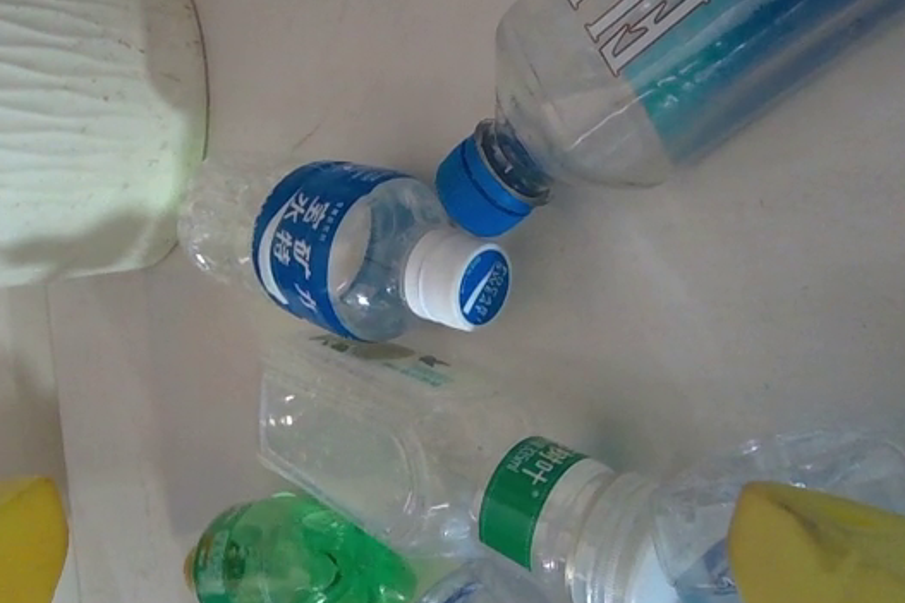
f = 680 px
Dragging a cursor across the photo from the right edge to the left edge, which would it pass first, the green label seen at (531, 469) or the green bottle seen at (279, 567)?
the green label
On a round trip from its current spot to the green bottle seen at (279, 567) and back, does the gripper's outbound leg head left in the camera view?
yes
